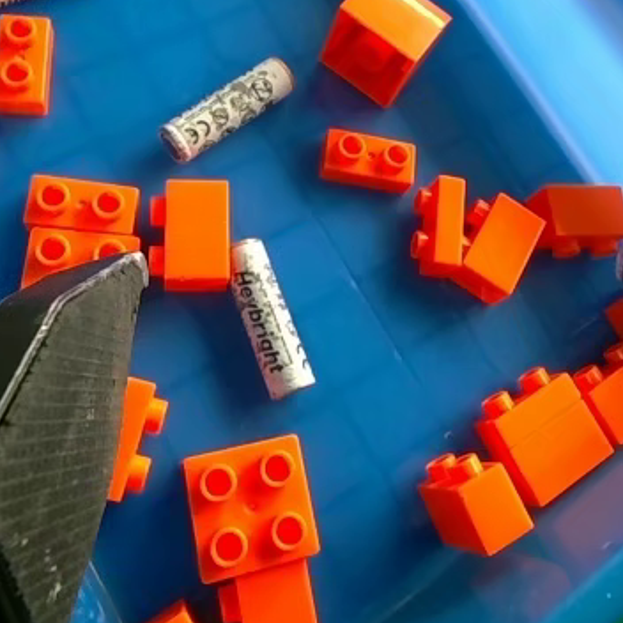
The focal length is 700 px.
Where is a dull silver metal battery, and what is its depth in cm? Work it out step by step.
Pixel: (259, 89)
Edges: (169, 148), (289, 67)
Size in pixels = √((289 - 169)² + (148 - 67)²) = 145 px
True size ≈ 4.8 cm
Depth = focal length × true size / size in pixels = 700 × 4.8 / 145 = 23.2 cm
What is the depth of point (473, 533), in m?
0.17
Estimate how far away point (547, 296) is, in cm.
22.9
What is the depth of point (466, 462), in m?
0.18
